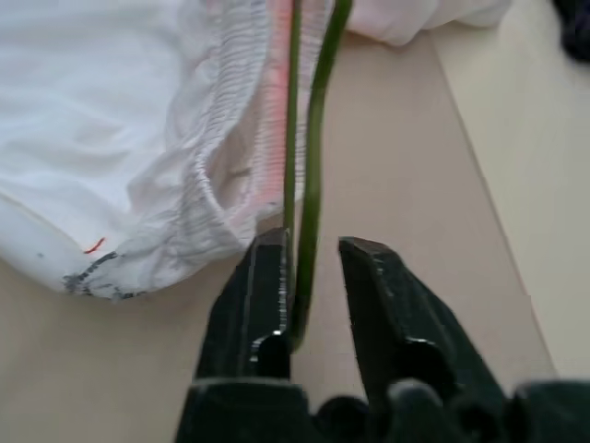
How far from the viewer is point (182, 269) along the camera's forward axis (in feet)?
0.398

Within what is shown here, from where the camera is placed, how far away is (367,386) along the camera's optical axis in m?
0.070

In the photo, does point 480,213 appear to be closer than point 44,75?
No

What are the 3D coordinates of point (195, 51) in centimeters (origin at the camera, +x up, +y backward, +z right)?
(9.2, -20.0, -5.2)

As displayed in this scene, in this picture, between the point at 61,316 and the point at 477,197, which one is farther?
the point at 477,197

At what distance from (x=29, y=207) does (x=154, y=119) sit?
0.068 metres

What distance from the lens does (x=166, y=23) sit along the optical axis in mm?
203

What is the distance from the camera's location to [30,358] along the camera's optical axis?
134 millimetres

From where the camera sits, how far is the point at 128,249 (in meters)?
0.128

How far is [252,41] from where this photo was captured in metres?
0.131

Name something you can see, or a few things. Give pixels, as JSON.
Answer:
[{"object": "wire hanger", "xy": [310, 139]}]

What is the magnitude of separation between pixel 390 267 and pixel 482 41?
332 millimetres

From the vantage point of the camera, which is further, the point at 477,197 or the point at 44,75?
the point at 477,197

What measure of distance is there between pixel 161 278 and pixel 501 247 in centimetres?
22.2

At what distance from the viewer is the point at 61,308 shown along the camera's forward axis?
0.143 meters

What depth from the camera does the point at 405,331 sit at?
2.44 inches

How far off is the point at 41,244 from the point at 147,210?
41mm

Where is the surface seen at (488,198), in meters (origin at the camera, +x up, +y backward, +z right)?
(0.015, -0.257, 0.138)
